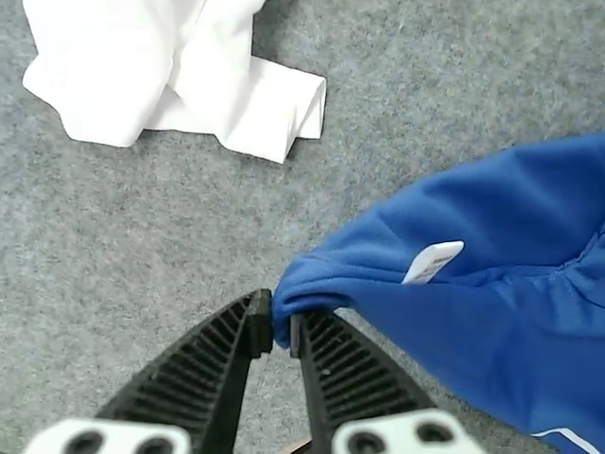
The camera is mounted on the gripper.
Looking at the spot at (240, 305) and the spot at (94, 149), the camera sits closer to the spot at (240, 305).
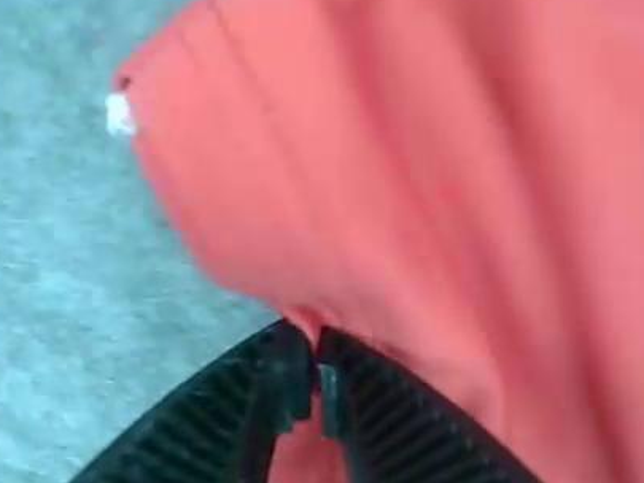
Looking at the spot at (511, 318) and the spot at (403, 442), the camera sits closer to the spot at (403, 442).
